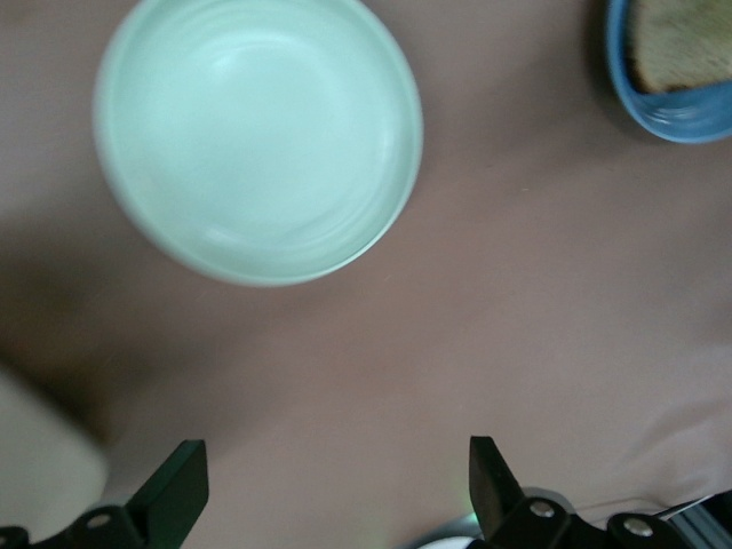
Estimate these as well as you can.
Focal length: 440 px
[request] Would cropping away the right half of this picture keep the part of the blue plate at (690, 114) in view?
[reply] no
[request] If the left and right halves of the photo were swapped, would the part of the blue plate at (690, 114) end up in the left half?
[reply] yes
